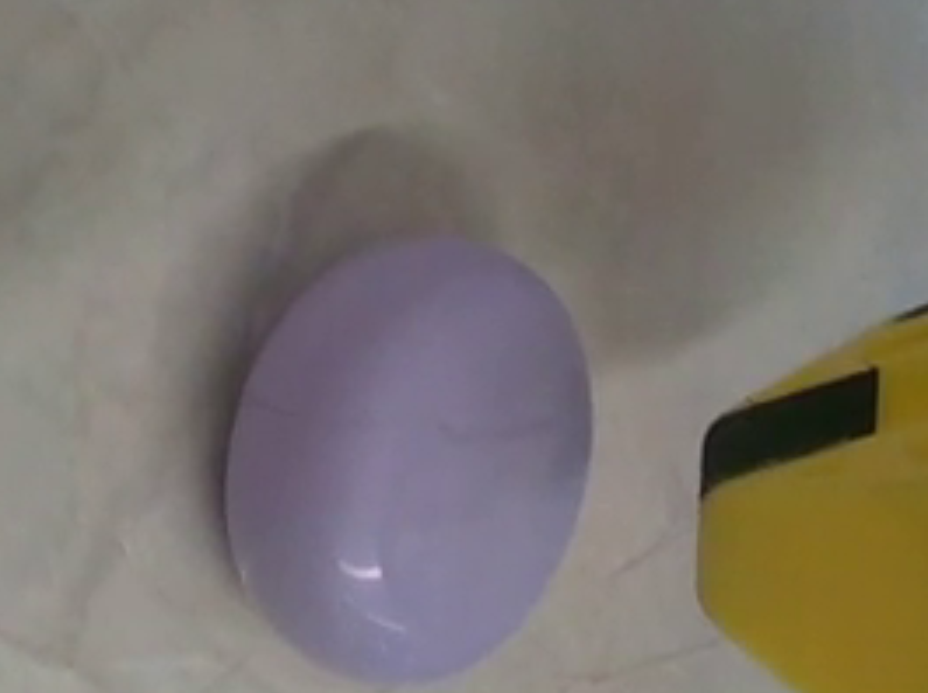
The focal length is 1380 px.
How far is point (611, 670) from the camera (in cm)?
21.2
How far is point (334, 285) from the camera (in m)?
0.143
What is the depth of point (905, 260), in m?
0.268
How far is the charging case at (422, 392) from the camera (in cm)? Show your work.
Actual size ≈ 4.7 cm
Opposite edges: (360, 675), (457, 238)
Size in pixels = √((457 − 360)² + (675 − 238)²) = 448 px
Depth = focal length × actual size / size in pixels = 1380 × 4.7 / 448 = 14.5 cm
